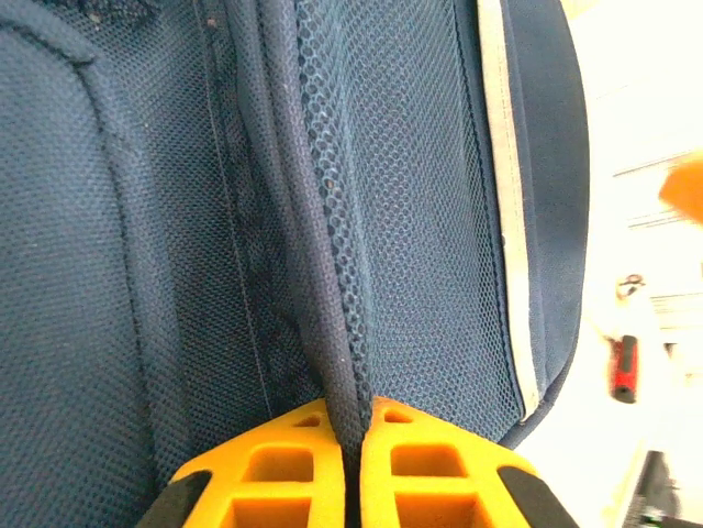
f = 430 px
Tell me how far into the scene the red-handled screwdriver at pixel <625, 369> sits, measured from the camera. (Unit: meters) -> 0.408 meters, roughly.
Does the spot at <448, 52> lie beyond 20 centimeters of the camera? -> no
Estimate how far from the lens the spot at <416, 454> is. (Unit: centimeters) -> Approximately 7.2 centimeters.
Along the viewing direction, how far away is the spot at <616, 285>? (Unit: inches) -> Looks like 18.4 inches.
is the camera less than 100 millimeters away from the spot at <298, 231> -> yes
